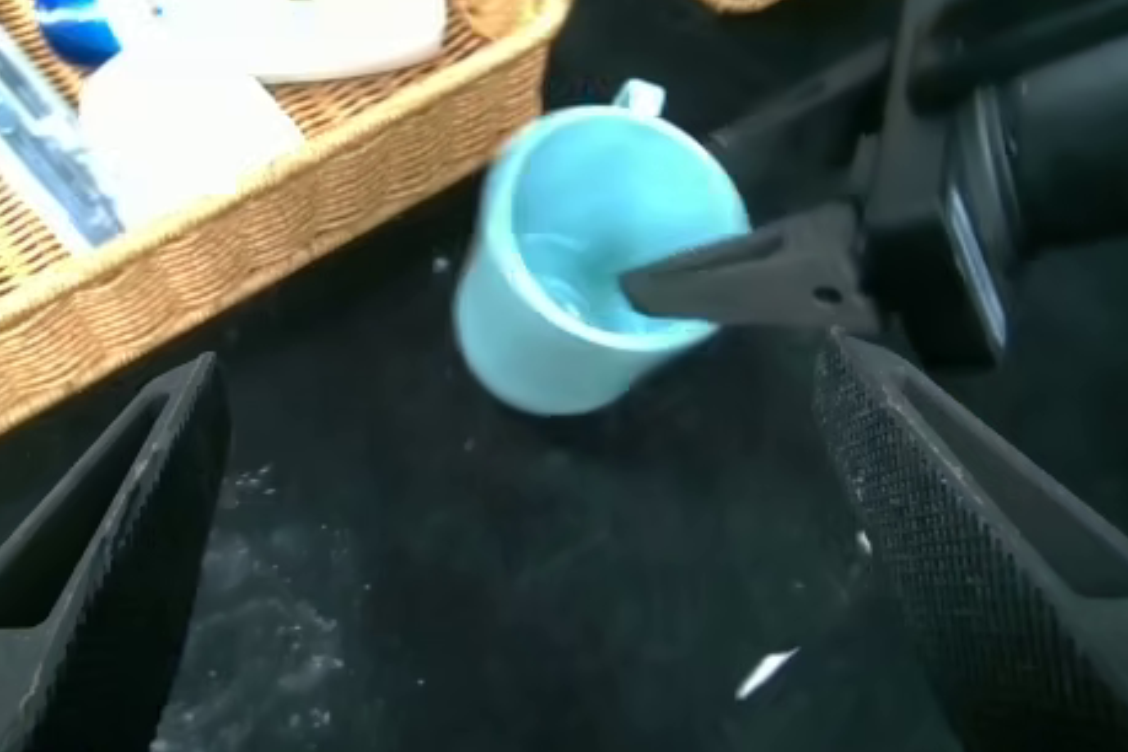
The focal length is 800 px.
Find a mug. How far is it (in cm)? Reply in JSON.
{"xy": [610, 192], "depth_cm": 26.8}
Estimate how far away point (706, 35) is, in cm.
38.4
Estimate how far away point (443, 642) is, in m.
0.281
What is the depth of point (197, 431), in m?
0.107
